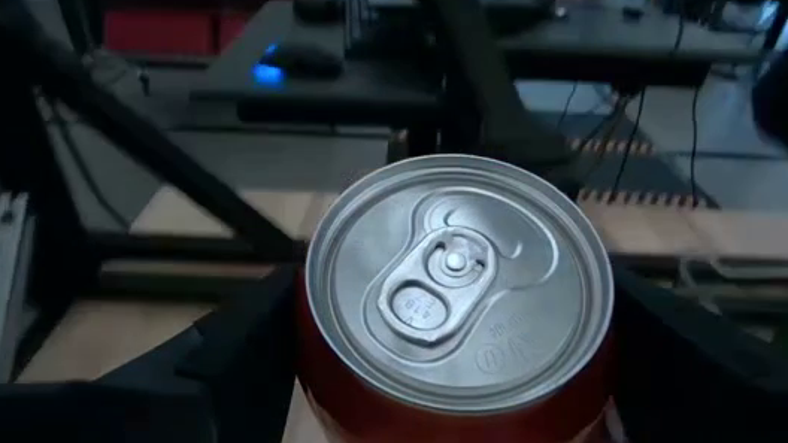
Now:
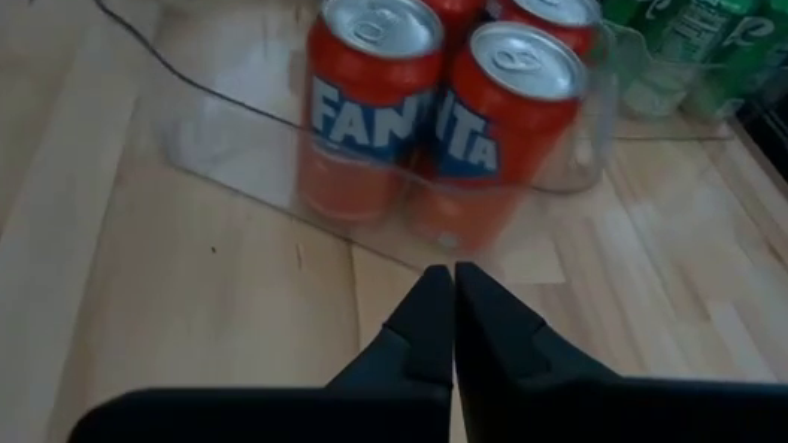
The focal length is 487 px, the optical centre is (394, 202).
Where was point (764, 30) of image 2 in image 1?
out of view
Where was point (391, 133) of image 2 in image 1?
out of view
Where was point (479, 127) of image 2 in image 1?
out of view
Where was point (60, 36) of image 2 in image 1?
hidden
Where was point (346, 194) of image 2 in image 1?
out of view
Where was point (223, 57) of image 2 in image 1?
hidden
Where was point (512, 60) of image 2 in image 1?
out of view
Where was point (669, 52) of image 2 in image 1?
out of view
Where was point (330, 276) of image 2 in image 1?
out of view
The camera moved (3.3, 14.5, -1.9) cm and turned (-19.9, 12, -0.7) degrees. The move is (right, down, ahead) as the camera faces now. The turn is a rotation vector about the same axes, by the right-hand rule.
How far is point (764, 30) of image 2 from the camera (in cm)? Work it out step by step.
In image 1: out of view, so can't triangulate
Depth ≈ 36.9 cm
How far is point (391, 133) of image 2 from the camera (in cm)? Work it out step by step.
In image 1: out of view, so can't triangulate
Depth ≈ 23.7 cm
